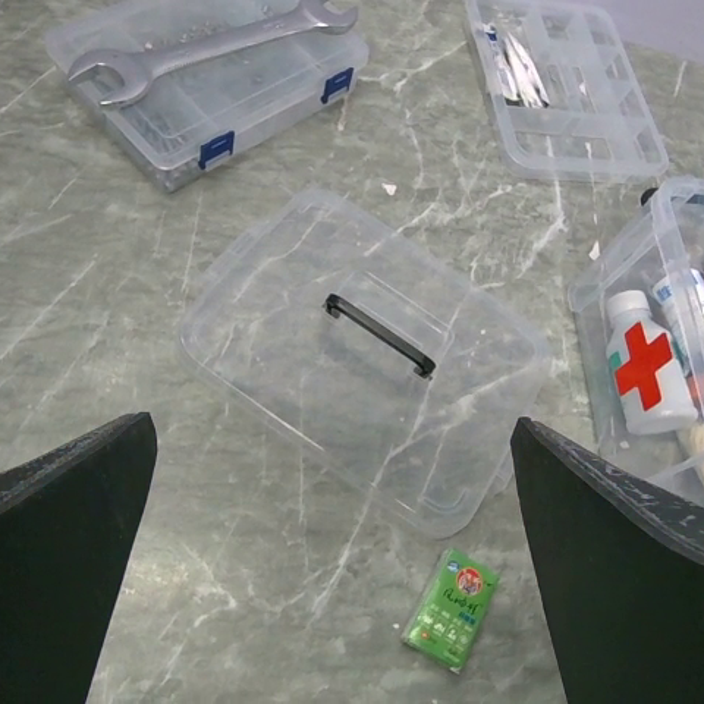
Which way do you tap the spanner, left or right in this view, to close the gap between it and the lid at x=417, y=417?
=> right
If a person looks straight into the lens, is the green sachet at x=443, y=624 on their right side relative to the white bottle at x=659, y=409?
=> yes
To correct an aim that landed on the spanner when the lid was the target, which way in the image should it move, left or right?
=> right
Is the green sachet at x=443, y=624 in the direction the gripper goes when it moves left in the camera image?
=> no
Turn this picture through a full turn: is the white bottle at x=659, y=409 then on the left or right of it?
=> right
